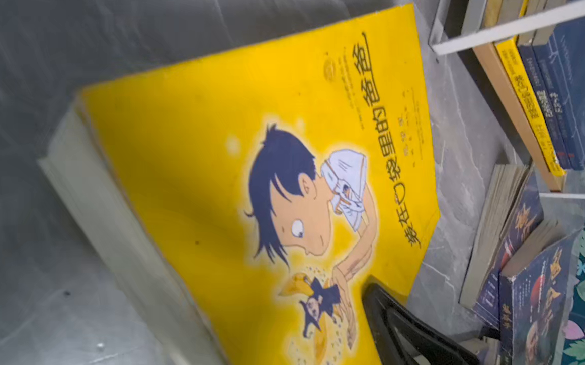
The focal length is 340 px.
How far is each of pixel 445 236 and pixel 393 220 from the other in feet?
0.40

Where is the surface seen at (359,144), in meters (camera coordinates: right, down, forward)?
(0.034, -0.017, 0.175)

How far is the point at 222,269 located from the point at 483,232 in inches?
12.32

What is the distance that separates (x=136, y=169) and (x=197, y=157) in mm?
18

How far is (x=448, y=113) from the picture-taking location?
0.946ft

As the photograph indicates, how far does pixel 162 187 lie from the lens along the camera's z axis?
9.6cm

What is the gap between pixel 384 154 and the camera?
19.5 centimetres

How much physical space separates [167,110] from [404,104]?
15.8 centimetres

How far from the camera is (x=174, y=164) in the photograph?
0.322ft

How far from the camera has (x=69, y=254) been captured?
0.374 ft

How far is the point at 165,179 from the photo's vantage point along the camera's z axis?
0.316ft

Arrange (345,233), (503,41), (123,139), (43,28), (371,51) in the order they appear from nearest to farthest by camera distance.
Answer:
(123,139) → (43,28) → (345,233) → (371,51) → (503,41)

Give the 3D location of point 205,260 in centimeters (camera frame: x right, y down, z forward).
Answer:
(-2.7, 2.3, 10.3)

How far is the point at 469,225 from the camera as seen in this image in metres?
0.33

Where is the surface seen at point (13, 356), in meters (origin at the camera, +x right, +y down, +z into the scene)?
(-0.090, 0.053, 0.104)

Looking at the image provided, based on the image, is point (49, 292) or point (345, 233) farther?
point (345, 233)

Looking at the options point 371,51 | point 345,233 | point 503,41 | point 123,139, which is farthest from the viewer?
point 503,41

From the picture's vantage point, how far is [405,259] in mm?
218

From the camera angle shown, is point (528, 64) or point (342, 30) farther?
point (528, 64)

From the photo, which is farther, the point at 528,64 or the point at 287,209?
the point at 528,64

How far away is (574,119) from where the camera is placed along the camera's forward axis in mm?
294

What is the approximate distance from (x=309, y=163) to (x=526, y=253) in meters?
0.34
